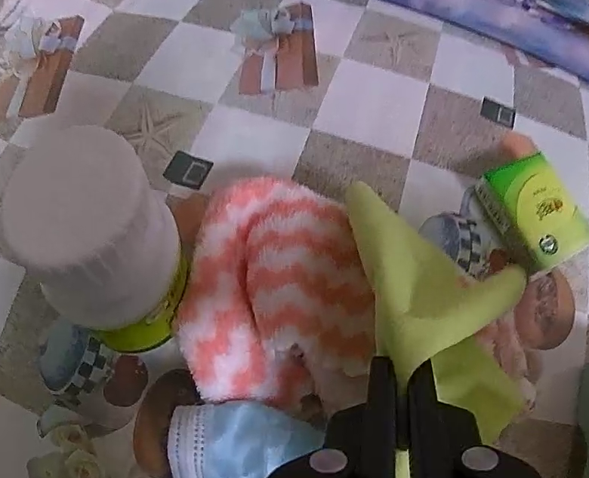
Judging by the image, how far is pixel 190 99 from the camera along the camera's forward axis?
27.6 centimetres

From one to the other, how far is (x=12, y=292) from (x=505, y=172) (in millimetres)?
278

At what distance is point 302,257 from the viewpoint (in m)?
0.18

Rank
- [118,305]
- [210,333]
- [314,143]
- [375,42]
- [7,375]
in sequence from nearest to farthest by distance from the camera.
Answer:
[118,305] → [210,333] → [7,375] → [314,143] → [375,42]

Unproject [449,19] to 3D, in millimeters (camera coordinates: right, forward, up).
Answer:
(115, 323, 176)

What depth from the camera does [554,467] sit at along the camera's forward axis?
188mm

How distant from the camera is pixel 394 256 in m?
0.15

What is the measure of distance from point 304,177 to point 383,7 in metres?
0.17

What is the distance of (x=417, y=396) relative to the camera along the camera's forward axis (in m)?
0.10

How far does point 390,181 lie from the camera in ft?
0.84

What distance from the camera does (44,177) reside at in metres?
0.13

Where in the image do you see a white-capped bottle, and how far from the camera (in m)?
[97,238], 0.124 m

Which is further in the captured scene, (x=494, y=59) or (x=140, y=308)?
(x=494, y=59)

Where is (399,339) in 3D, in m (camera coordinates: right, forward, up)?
(0.029, 0.126, -0.028)

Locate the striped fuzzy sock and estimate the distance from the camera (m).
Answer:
(280, 284), 0.175 m

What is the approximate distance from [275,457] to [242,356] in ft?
0.14

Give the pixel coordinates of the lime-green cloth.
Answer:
(433, 305)

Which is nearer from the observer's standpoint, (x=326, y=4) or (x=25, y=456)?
(x=25, y=456)

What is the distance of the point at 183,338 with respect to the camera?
0.18 m

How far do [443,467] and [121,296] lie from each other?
11.3 cm
